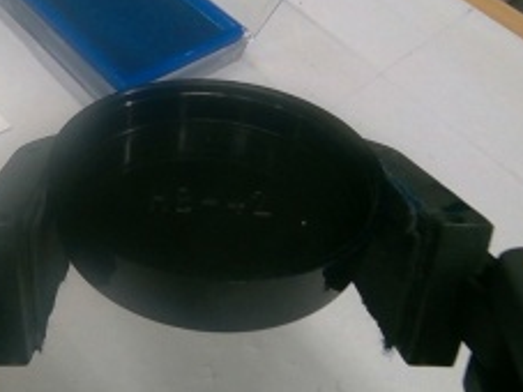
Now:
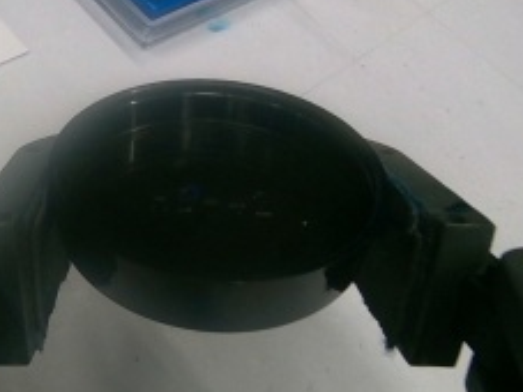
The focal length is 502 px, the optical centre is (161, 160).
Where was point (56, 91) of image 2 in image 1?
hidden
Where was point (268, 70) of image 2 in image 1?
hidden
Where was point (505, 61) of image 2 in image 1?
[454, 115]
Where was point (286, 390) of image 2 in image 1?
out of view
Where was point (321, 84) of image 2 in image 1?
hidden
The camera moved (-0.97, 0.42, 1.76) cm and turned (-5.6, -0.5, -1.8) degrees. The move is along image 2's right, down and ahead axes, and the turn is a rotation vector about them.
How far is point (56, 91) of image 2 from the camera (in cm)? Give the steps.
In image 1: hidden, so can't triangulate
Depth by eye: about 17.3 cm
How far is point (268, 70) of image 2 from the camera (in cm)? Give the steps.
In image 1: hidden, so can't triangulate
Depth by eye: about 20.5 cm
